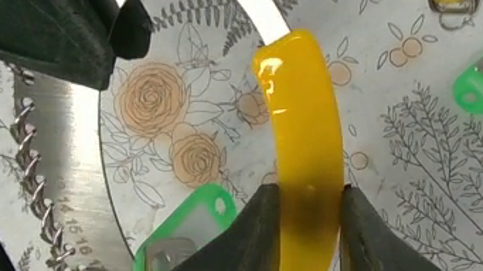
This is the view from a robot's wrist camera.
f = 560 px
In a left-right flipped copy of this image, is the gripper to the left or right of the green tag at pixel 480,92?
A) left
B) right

B)

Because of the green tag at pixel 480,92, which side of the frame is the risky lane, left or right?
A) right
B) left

A)

